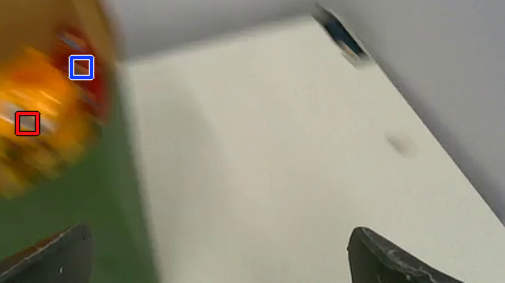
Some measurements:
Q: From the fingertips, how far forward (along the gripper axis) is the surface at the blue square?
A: About 0.238 metres
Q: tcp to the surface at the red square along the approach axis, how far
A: About 0.171 metres
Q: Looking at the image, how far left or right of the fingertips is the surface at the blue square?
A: 0.125 metres left
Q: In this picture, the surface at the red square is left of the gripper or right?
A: Left
